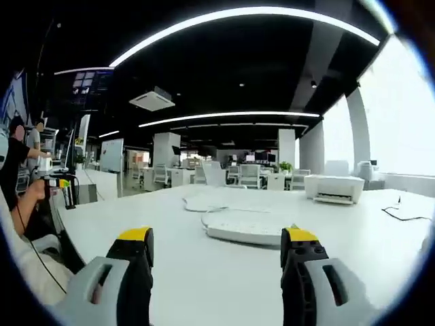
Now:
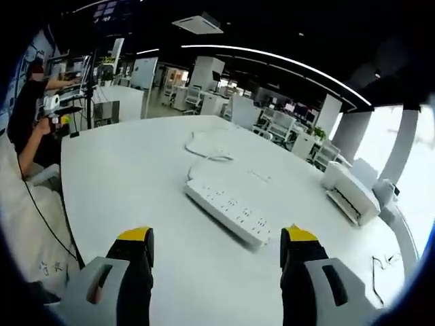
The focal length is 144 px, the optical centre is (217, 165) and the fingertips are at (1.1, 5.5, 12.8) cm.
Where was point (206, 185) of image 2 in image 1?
[224, 223]
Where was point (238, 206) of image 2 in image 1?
[258, 227]
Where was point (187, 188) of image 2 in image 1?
[211, 230]
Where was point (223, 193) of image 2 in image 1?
[241, 224]
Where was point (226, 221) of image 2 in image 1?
[256, 238]
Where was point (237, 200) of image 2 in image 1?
[255, 223]
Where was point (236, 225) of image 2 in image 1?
[265, 235]
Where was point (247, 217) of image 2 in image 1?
[269, 229]
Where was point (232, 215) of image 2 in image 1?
[258, 232]
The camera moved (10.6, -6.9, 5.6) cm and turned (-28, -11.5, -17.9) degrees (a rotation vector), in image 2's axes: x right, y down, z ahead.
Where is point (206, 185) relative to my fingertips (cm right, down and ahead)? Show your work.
Match in image 1: (224, 223)
Lens distortion: small
Corrected for the turn = (224, 223) rotated by (28, 11.5, 17.9) degrees = (245, 155)
Disparity in x = 245 - 206 = 39 px
Pixels from centre = 245 - 217 = 28 px
Depth = (focal length × move right - pixels from centre × move ahead) / disparity = (144 × 10.6 - 28 × 5.6) / 39 = (1526.4 - 156.8) / 39 = 1369.6 / 39 = 35.1 cm
Right of the camera ≈ -2.5 cm
Down from the camera ≈ 5.1 cm
Offset = (right, down, depth) - fingertips = (-2.5, 5.1, 35.1) - (1.1, 5.5, 12.8) = (-3.6, -0.4, 22.3) cm
Is that point where the fingertips would close? no
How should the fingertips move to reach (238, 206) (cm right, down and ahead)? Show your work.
Match in image 1: (258, 227)
Lens distortion: too large to triangulate
Depth by eye ≈ 31.5 cm
Right of the camera ≈ 4.8 cm
Down from the camera ≈ 9.5 cm
Offset = (right, down, depth) - fingertips = (4.8, 9.5, 31.5) - (1.1, 5.5, 12.8) = (3.7, 4.0, 18.7) cm
Is that point where the fingertips would close? no
